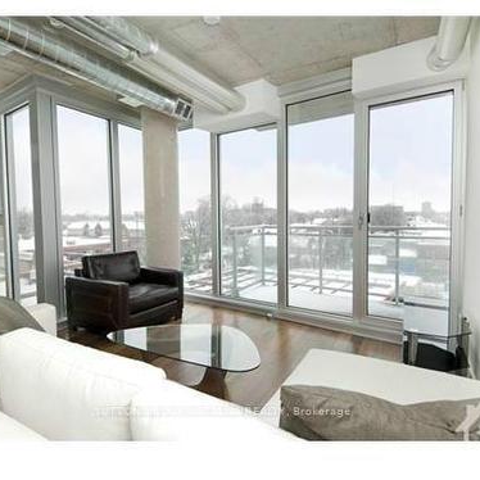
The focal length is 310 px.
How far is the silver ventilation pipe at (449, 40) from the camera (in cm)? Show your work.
Opposite edges: (458, 15), (439, 71)
Actual size ≈ 39.0 cm
Apparent size = √((458 - 439)² + (71 - 15)²) = 59 px
Distance = focal length × actual size / apparent size = 310 × 39.0 / 59 = 204.9 cm
